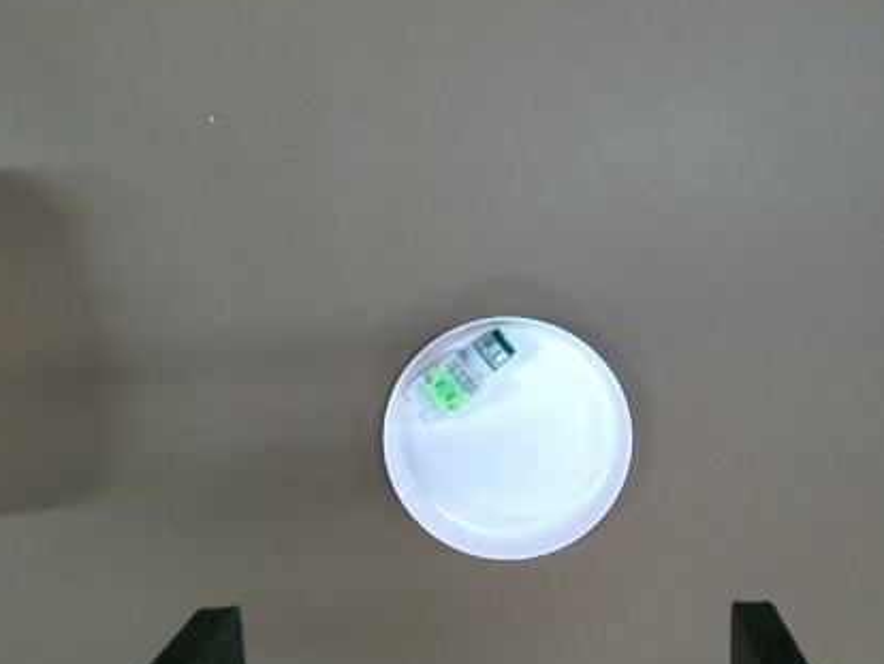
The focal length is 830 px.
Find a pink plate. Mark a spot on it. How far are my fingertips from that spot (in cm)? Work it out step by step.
Where the fingertips would meet: pixel (488, 620), depth ≈ 16.4 cm
Pink plate: pixel (539, 468), depth ≈ 62.8 cm
Forward = object depth − fingertip depth = 62.8 − 16.4 = 46.4 cm
Right of the fingertips ≈ 0.8 cm
Down from the fingertips ≈ 5.4 cm
Distance = √(forward² + right² + down²) = √(46.4² + 0.8² + 5.4²) = 46.7 cm
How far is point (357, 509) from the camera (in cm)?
63.2
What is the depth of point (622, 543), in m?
0.639
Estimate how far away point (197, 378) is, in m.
0.618
